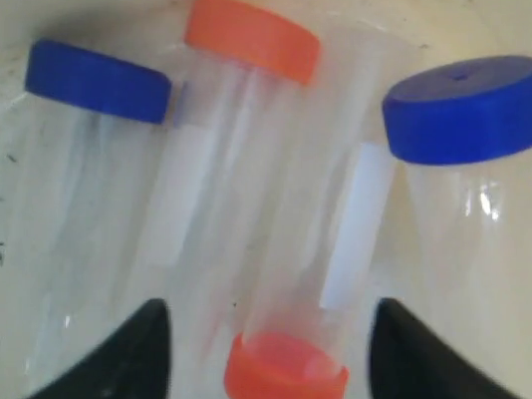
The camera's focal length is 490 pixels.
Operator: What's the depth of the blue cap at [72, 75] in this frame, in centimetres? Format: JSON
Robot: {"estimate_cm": 11.2}
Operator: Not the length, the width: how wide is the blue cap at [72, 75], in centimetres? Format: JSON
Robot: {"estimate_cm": 1.2}
